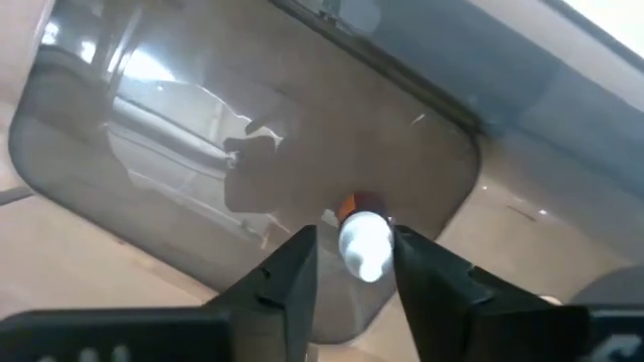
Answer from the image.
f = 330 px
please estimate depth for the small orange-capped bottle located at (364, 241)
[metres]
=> 0.101
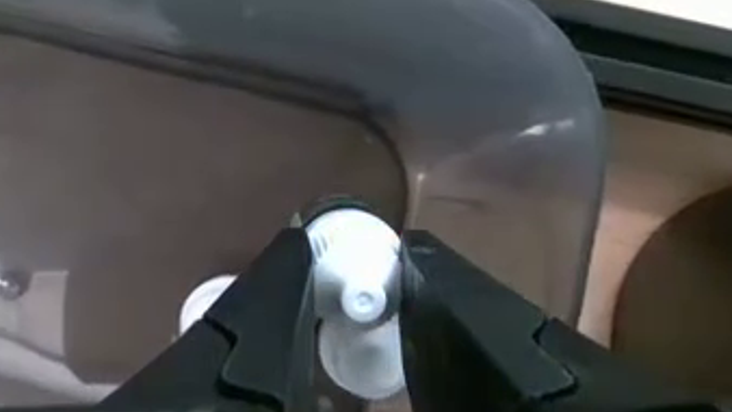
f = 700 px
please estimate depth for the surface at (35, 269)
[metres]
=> 0.162
